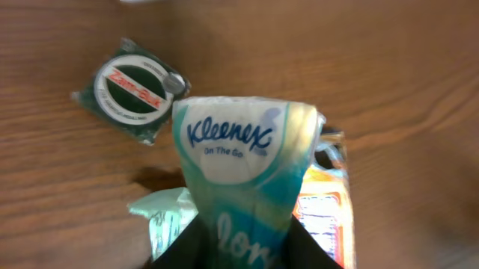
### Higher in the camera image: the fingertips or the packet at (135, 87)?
The packet at (135, 87)

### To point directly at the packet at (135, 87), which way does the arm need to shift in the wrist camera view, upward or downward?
Up

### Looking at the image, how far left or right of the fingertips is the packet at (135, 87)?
Left 3.2in

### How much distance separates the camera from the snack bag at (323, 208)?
7.5in

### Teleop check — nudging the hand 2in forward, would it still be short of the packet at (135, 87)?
Yes

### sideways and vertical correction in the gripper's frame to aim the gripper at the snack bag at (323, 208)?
Right 2.5in, down 2.5in

